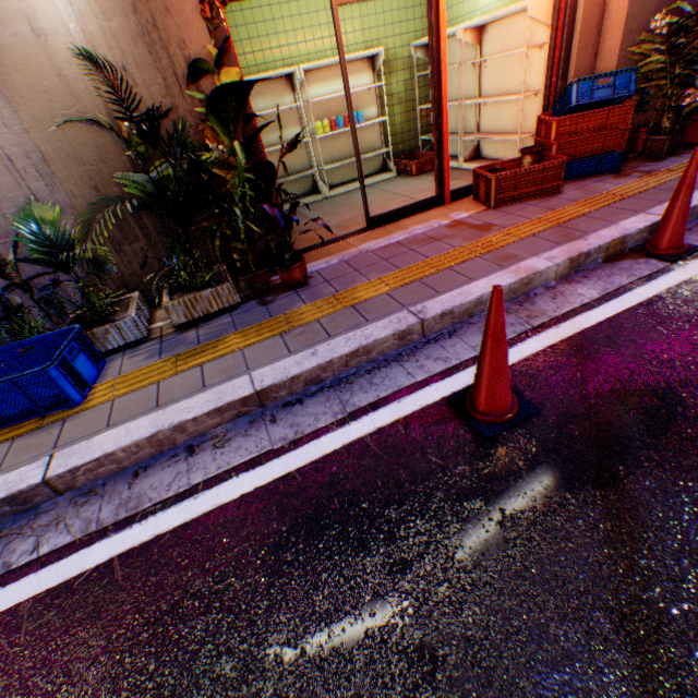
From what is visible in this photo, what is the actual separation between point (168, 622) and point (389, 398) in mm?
1666

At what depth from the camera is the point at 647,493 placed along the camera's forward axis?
164 cm

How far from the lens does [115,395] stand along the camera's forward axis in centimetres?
274

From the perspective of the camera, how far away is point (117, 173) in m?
3.14

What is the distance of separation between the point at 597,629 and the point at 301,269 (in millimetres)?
3262

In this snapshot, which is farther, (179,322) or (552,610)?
(179,322)

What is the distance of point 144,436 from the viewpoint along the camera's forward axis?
2.31 meters

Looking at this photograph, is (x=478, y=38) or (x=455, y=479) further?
(x=478, y=38)

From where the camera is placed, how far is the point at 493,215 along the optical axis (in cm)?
428

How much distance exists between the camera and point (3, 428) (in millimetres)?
2693

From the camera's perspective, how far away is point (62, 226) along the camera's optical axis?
2.94 metres

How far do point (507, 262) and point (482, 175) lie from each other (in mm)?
1832

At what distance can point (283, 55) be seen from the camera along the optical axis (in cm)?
578

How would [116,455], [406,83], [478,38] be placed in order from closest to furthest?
1. [116,455]
2. [478,38]
3. [406,83]

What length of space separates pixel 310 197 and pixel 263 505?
19.6 ft

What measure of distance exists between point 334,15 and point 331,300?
9.41ft

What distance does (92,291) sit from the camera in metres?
2.98

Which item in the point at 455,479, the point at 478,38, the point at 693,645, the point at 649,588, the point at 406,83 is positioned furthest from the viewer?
the point at 406,83

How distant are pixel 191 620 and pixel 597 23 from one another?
719 cm

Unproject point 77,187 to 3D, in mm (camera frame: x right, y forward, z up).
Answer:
(-2507, 3229, 1498)

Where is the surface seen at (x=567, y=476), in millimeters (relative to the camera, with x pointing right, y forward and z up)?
(1112, 1775, -646)

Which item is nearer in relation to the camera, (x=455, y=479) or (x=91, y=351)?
(x=455, y=479)

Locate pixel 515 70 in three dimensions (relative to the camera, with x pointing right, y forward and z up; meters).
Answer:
(2.48, 5.21, 4.16)
